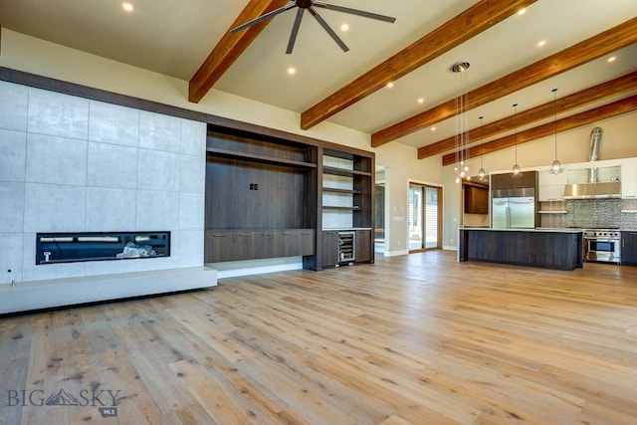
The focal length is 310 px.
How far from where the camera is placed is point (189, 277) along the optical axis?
439 cm

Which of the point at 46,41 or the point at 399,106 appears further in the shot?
the point at 399,106

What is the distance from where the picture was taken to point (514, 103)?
7422 millimetres

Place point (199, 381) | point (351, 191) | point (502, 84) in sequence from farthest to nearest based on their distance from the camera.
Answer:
point (351, 191)
point (502, 84)
point (199, 381)

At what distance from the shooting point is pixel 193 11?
3592mm

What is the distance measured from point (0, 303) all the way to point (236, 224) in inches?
127

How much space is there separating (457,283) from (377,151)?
453 centimetres

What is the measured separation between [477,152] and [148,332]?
1071 cm

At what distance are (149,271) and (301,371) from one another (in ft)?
10.6

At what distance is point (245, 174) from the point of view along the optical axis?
588 cm

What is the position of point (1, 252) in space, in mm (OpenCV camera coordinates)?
(-3615, 454, 3479)

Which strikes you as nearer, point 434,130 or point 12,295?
point 12,295

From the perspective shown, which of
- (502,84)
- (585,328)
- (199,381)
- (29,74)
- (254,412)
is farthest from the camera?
(502,84)

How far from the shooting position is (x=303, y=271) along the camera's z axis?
21.1ft

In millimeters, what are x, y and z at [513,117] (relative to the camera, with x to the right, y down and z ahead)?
(5258, -2555, 8242)

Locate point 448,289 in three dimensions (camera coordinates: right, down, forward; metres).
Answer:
(2.01, 1.19, 4.73)

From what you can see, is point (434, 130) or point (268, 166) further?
point (434, 130)

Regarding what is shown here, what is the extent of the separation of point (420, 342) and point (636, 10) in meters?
5.94

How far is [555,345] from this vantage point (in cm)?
259

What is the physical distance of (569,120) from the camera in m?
8.41

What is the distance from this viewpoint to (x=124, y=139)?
13.9 ft

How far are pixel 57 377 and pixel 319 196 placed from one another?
497 cm

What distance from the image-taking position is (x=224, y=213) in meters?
5.62
